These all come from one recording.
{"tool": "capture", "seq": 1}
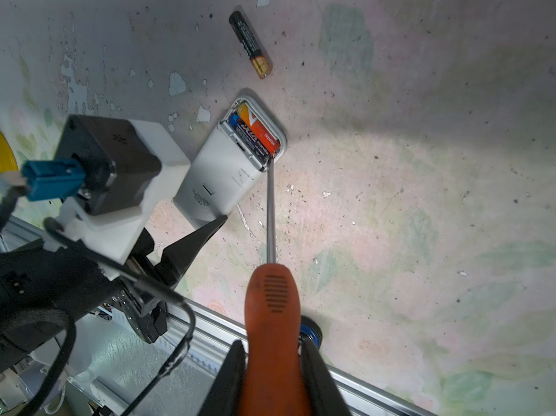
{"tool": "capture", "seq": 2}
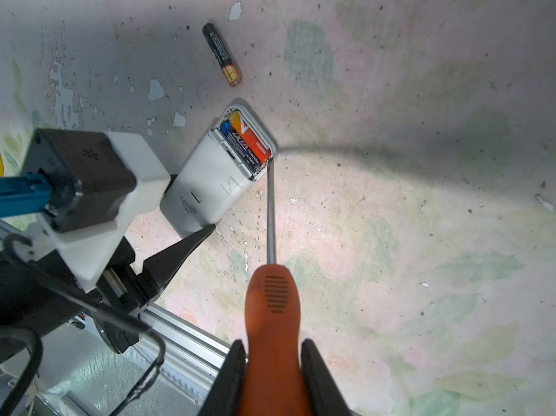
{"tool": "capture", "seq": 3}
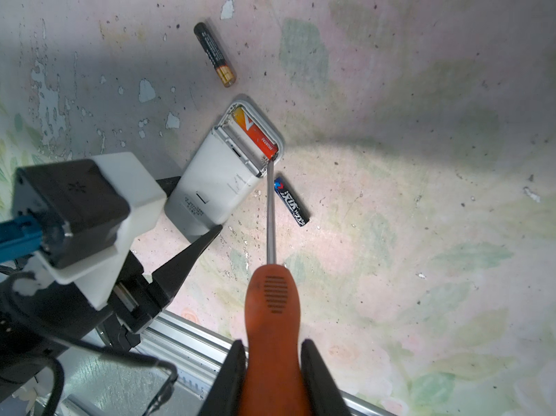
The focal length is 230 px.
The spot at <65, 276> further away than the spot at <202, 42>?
No.
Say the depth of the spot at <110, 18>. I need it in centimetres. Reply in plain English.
Approximately 20.8 cm.
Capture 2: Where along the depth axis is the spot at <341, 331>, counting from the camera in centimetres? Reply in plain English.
The spot at <341, 331> sits about 21.1 cm away.
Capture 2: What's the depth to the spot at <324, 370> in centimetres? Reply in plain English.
7.3 cm.
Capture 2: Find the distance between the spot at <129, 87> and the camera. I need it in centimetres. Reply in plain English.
Roughly 23.3 cm.
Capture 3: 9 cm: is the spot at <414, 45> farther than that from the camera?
Yes.
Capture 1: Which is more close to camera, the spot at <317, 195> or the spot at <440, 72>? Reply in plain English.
Pretty sure it's the spot at <440, 72>.
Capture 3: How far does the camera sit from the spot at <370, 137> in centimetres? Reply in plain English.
16.7 cm or so.
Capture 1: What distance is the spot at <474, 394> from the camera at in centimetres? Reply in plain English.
Its depth is about 20.5 cm.
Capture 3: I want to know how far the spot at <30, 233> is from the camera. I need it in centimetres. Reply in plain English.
It's roughly 8.3 cm from the lens.
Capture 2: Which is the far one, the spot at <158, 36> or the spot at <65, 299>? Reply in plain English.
The spot at <158, 36> is deeper.
